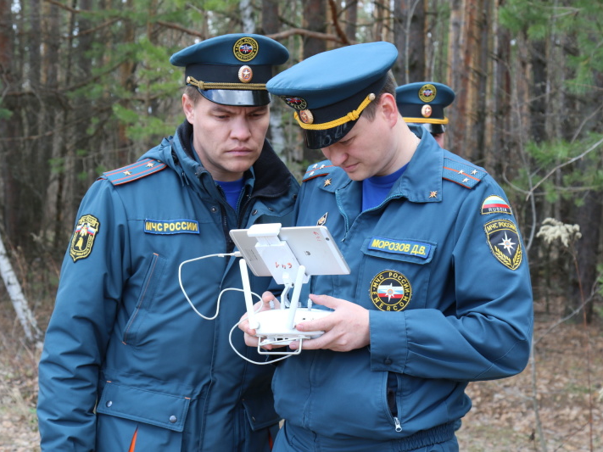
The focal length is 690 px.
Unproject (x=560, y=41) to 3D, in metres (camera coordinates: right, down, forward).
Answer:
(4.98, -3.56, 13.25)

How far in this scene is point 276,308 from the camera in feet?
7.30

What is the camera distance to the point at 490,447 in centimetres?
646

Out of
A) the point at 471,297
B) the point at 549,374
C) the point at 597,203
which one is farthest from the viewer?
the point at 597,203

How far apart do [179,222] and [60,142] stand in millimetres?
11958

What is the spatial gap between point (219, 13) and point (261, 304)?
780cm

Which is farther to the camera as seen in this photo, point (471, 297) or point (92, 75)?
point (92, 75)

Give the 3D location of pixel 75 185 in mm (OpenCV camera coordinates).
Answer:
(-4861, -874, 14704)

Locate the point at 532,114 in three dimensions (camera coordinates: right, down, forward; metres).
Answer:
(4.21, -2.03, 12.58)

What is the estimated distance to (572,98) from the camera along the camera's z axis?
455 inches

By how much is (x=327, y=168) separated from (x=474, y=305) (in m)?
0.84

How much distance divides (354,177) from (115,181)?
93cm

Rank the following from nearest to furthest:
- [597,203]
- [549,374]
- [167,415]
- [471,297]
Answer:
1. [471,297]
2. [167,415]
3. [549,374]
4. [597,203]

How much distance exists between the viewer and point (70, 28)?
1378 centimetres

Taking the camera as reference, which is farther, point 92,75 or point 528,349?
point 92,75

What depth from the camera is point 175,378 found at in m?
2.52

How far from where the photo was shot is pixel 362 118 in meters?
2.18

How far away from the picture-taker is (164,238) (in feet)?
8.39

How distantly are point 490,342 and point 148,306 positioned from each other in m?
1.22

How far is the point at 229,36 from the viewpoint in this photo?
2640 millimetres

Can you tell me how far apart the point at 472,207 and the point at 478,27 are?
808cm

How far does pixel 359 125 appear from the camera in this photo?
7.15ft
